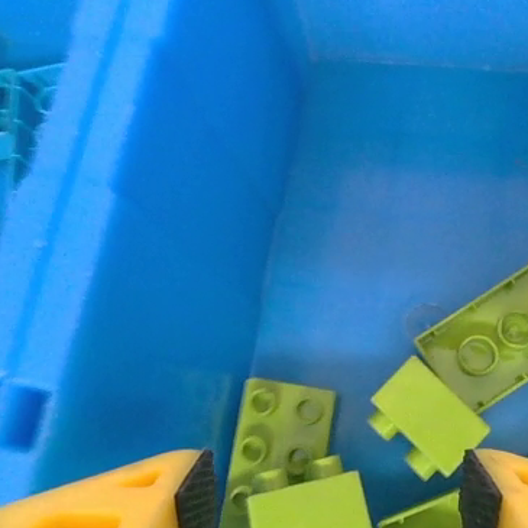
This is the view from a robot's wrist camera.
How far should I advance the hand so its fingertips are level with the lime green studded plastic bricks at <518, 326>? Roughly is fine. Answer: 0.09m
How far should I advance the hand so its fingertips are level with the bright blue three-compartment plastic bin at <156, 167>? Roughly is fine. Answer: 0.06m
how about the bright blue three-compartment plastic bin at <156, 167>, up or down from the gripper axis in the gripper cam? Answer: up
left or right to line up w/ the lime green studded plastic bricks at <518, 326>? Answer: right
